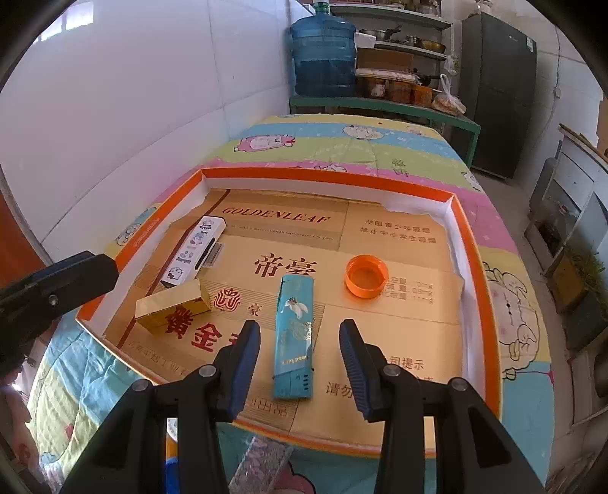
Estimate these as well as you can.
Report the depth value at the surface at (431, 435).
Its depth is about 9.2cm.
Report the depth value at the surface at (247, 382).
Its depth is about 8.8cm.
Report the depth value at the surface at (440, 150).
Its depth is about 37.1cm.
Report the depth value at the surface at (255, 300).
Its depth is about 16.4cm.
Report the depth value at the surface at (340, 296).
Its depth is about 16.1cm.
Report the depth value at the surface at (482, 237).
Its depth is about 20.1cm.
